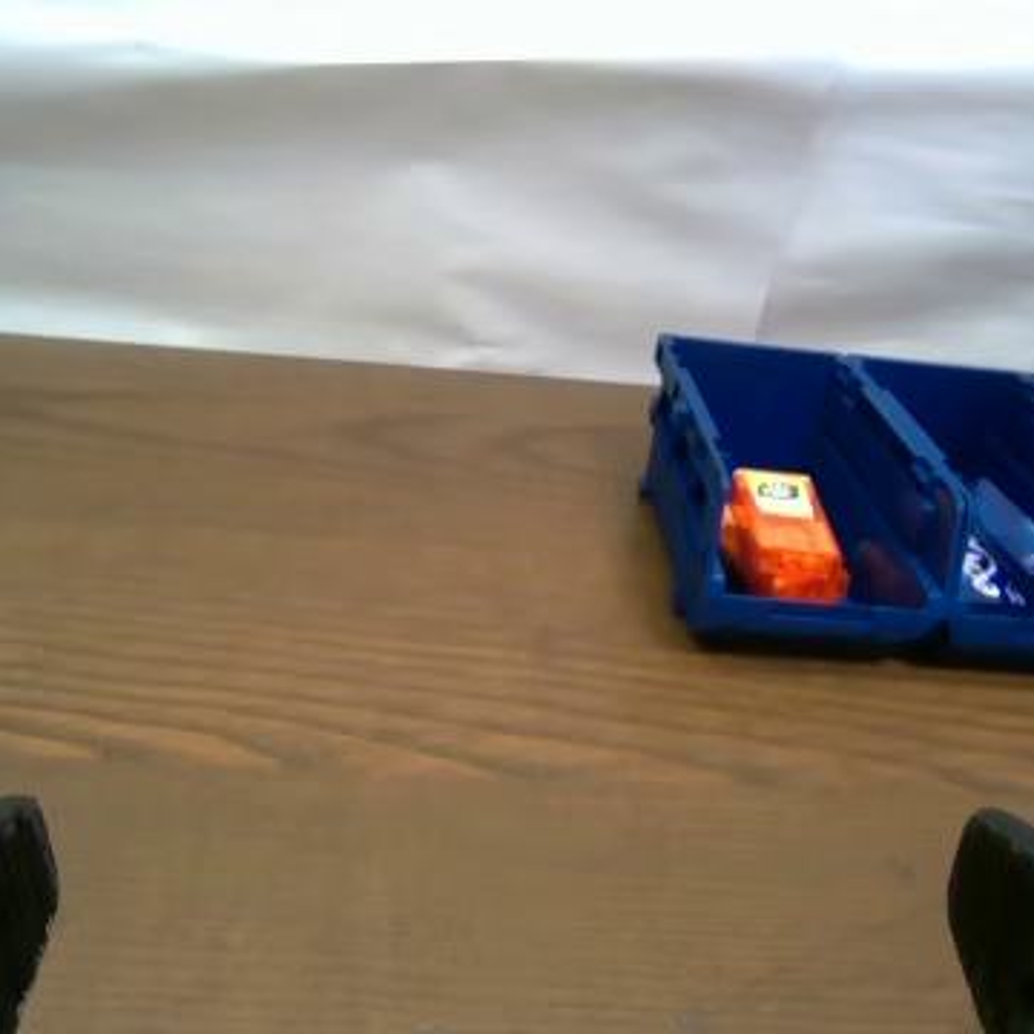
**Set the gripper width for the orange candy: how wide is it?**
The span of the orange candy from edge to edge is 4.7 centimeters.

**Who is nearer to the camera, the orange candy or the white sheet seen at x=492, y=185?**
Comparing the orange candy with the white sheet, the nearer to the camera is the orange candy.

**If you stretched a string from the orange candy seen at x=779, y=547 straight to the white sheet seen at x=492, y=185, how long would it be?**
The distance from the orange candy seen at x=779, y=547 to the white sheet seen at x=492, y=185 is 29.6 centimeters.

